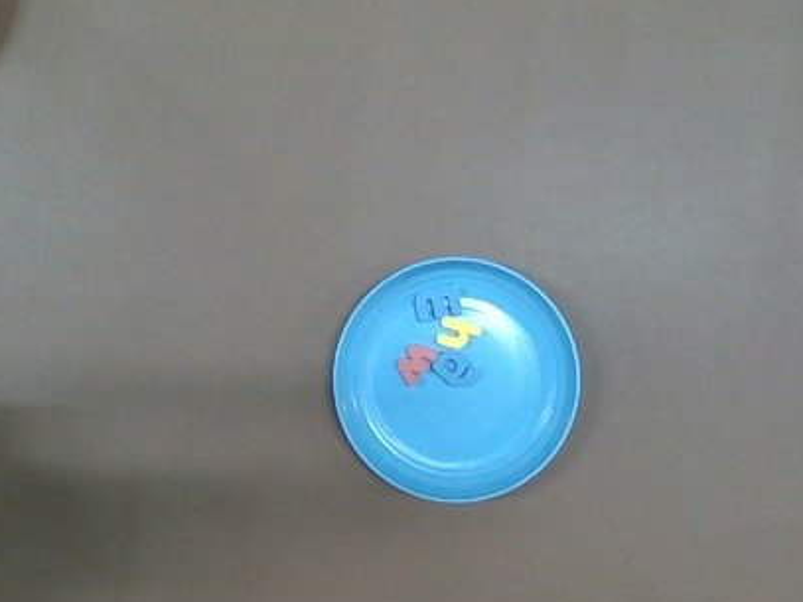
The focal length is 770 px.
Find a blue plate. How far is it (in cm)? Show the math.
Position in the image: (454, 360)
Endpoints: (334, 380), (579, 380)
Apparent size = 579 - 334 = 245 px
Real size ~ 19.6 cm
Distance = focal length * real size / apparent size = 770 * 19.6 / 245 = 61.6 cm
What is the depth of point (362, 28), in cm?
60.3
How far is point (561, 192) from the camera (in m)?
0.614
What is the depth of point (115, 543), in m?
0.655
